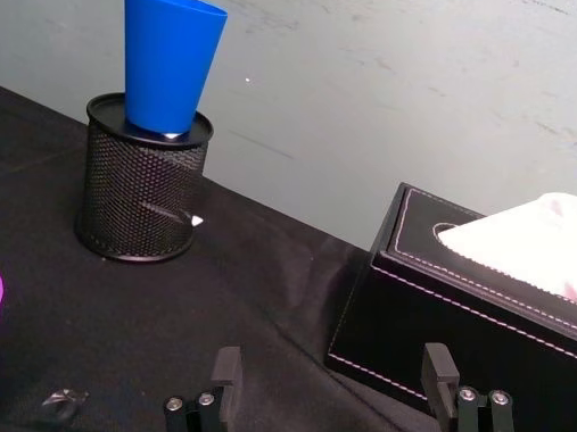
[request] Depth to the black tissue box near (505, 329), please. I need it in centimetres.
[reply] Close to 24.3 centimetres.
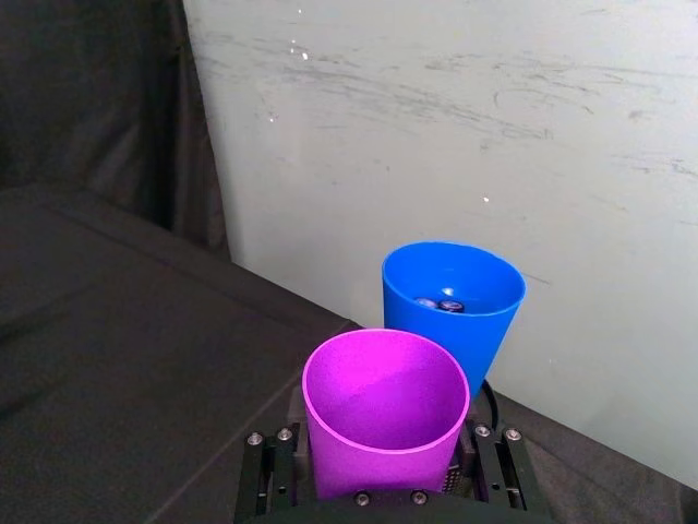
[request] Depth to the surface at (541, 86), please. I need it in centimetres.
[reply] Close to 47.5 centimetres.
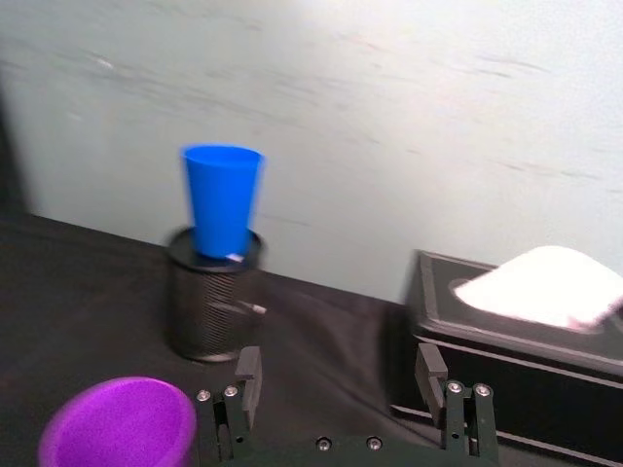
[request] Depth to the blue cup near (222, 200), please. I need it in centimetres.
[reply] Close to 28.7 centimetres.
